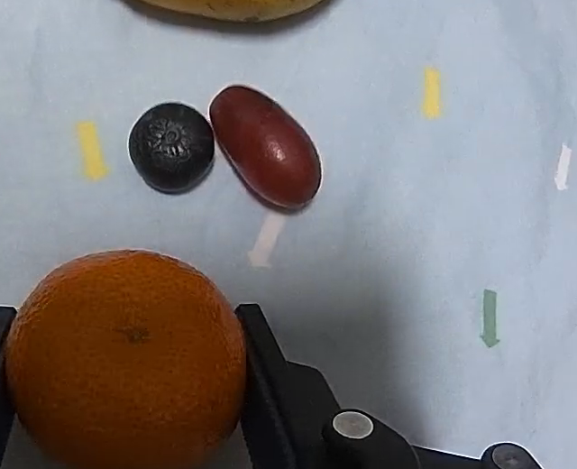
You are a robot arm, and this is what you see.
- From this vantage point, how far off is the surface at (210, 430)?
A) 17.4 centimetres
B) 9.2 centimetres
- B
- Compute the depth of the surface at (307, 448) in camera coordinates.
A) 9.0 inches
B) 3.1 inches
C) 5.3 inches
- B
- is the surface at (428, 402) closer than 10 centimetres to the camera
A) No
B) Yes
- A
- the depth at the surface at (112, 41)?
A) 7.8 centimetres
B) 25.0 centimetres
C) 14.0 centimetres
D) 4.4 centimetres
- C
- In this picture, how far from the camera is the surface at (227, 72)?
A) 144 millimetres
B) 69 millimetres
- A
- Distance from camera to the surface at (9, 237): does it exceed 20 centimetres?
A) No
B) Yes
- A
